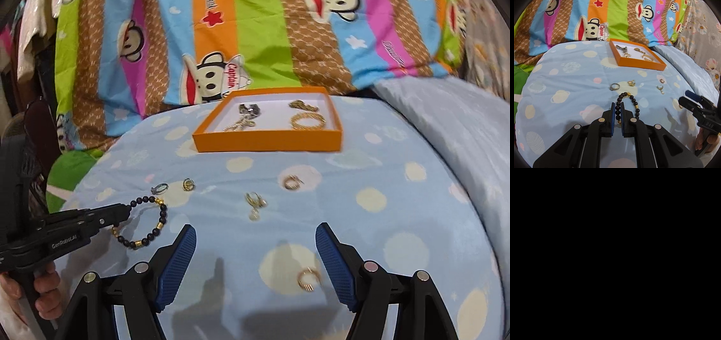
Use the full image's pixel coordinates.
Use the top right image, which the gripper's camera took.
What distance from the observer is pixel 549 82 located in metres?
0.139

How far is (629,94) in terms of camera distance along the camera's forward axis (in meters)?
0.167

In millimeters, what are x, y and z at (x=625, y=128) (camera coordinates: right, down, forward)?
(7, 41, 65)

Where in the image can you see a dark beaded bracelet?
(633, 102)

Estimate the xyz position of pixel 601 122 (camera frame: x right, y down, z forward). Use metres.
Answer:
(-0.015, 0.037, 0.068)

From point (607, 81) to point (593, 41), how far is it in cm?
27.0

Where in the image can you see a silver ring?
[614,86]

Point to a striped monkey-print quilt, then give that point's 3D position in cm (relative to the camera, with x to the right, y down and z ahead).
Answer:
(617, 19), at (0.1, -41.8, 39.2)

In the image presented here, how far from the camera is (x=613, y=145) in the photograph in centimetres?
9.6

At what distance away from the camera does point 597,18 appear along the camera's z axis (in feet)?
1.142

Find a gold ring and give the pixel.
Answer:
(631,83)

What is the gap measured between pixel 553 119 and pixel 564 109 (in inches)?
1.22

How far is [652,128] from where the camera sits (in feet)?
0.200

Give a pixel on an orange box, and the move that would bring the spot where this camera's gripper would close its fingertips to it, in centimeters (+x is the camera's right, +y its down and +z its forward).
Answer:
[641, 66], offset (8.0, -9.4, 12.2)

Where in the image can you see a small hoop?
[661, 81]

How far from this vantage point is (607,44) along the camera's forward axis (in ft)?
1.132

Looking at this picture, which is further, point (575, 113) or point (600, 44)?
point (600, 44)

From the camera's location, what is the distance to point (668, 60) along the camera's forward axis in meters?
0.411

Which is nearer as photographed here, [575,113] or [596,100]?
[575,113]

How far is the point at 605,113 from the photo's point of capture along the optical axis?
88 millimetres

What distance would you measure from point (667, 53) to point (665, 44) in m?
0.262

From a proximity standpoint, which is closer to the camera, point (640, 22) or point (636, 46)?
point (636, 46)

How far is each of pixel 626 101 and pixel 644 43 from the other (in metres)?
0.471
